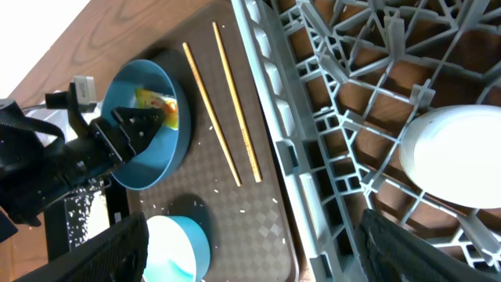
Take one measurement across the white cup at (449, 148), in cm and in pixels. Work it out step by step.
True size ≈ 5.6 cm
Edges: (449, 106), (449, 201)
Size in the image = 201 − 106 = 95 px
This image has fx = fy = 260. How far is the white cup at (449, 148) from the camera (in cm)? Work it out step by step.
Distance from the camera = focal length × true size ÷ size in the image = 260 × 5.6 ÷ 95 = 15.3 cm
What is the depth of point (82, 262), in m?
0.061
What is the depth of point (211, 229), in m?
0.370
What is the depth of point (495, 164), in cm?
13.4
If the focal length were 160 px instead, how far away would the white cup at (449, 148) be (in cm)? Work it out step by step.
Distance from the camera = focal length × true size ÷ size in the image = 160 × 5.6 ÷ 95 = 9.4 cm
